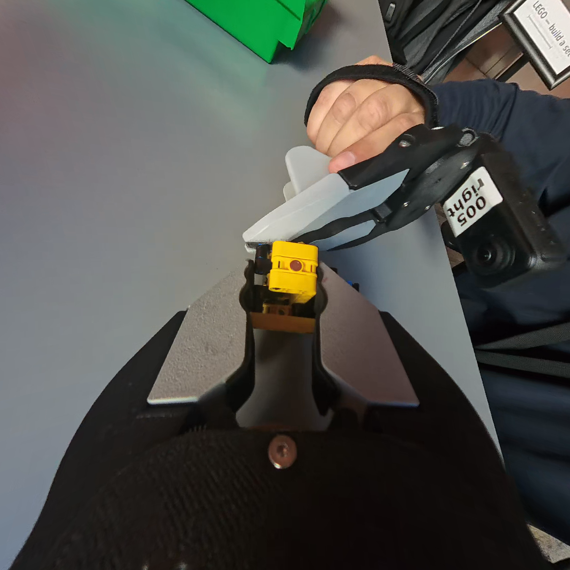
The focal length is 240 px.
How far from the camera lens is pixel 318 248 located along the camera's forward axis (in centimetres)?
17.4

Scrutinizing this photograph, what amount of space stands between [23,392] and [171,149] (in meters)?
0.168

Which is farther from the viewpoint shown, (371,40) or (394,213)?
(371,40)

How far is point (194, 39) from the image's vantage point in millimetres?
235

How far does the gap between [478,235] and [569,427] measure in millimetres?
233

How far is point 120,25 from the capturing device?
0.200m

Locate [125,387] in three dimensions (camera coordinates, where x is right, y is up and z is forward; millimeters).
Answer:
(-44, -28, 66)

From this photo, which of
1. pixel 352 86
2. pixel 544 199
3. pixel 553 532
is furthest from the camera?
pixel 544 199

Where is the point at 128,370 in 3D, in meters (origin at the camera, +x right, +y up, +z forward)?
(-0.046, -0.025, 0.070)

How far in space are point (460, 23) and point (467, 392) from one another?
1.085 m

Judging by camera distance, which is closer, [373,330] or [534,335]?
[373,330]

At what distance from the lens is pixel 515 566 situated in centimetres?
3.8

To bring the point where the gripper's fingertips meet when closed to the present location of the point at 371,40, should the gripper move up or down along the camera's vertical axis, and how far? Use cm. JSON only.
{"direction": "up", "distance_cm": 45.3}

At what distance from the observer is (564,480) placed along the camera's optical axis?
221 millimetres

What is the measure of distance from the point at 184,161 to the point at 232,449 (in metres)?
0.192

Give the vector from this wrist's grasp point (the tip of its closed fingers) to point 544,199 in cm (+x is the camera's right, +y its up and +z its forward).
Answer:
(32.0, 9.0, 14.3)

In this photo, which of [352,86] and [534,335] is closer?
[352,86]

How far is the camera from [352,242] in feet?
0.627

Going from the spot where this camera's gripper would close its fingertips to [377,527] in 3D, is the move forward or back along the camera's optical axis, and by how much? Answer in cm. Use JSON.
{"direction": "back", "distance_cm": 11.2}

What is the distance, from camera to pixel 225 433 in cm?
5.2

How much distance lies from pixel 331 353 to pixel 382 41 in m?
0.683

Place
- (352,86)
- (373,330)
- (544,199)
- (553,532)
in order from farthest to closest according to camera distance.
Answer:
(544,199)
(553,532)
(352,86)
(373,330)

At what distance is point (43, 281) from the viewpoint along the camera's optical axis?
0.388ft

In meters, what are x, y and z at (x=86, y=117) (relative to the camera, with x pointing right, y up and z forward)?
(-0.132, 0.111, 0.159)

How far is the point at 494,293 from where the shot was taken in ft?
0.998

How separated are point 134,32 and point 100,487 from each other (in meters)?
0.314

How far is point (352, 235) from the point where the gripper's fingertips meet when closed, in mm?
62
